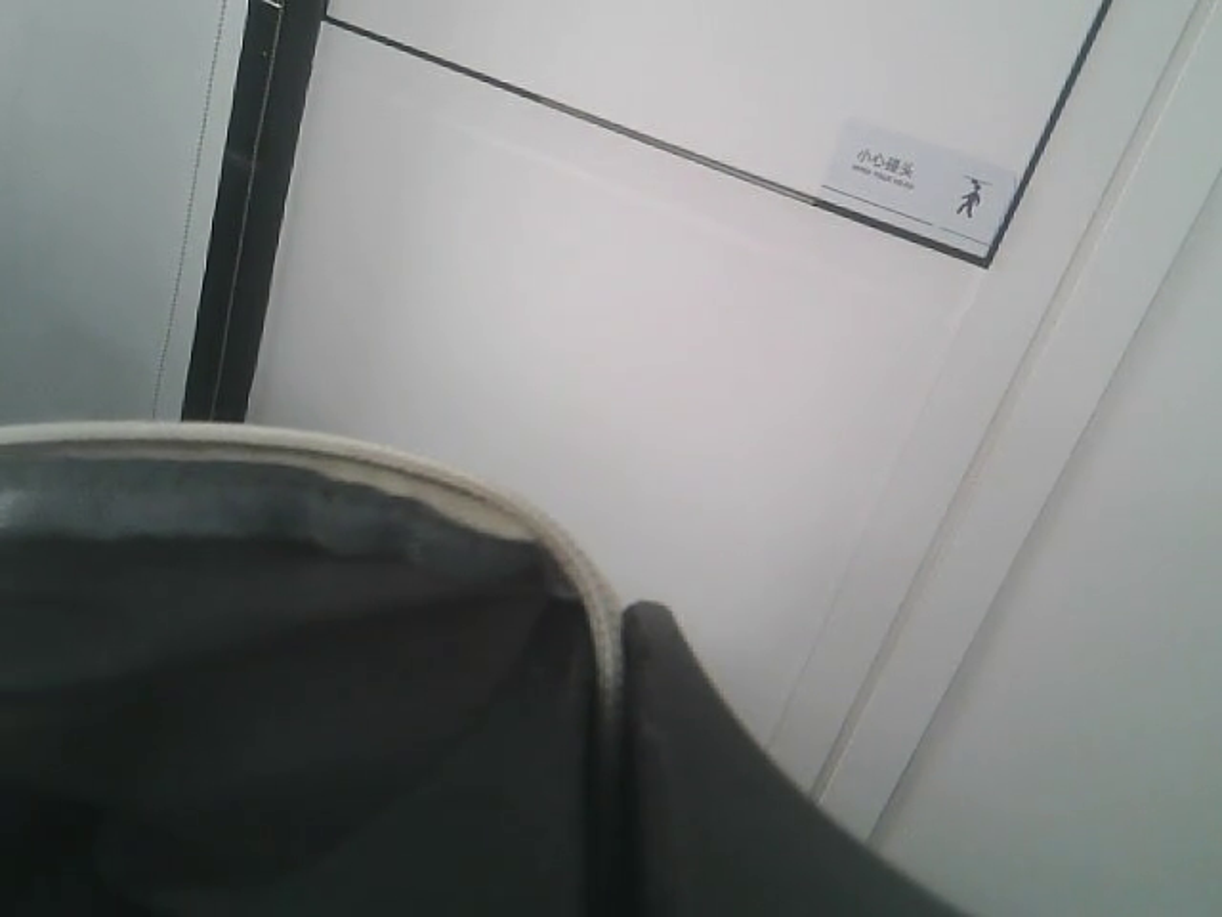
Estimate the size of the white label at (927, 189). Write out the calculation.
Real size ≈ 13.4 cm
Edge pixels: (835, 155), (1003, 217)
Apparent size = √((1003 − 835)² + (217 − 155)²) = 179 px
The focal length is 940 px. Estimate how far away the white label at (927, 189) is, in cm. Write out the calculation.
Distance from the camera = focal length × real size ÷ apparent size = 940 × 13.4 ÷ 179 = 70.4 cm
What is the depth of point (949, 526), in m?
0.79
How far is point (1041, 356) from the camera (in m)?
0.73
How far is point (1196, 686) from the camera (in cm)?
74.9
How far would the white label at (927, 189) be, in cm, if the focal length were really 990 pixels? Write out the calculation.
Distance from the camera = focal length × real size ÷ apparent size = 990 × 13.4 ÷ 179 = 74.1 cm
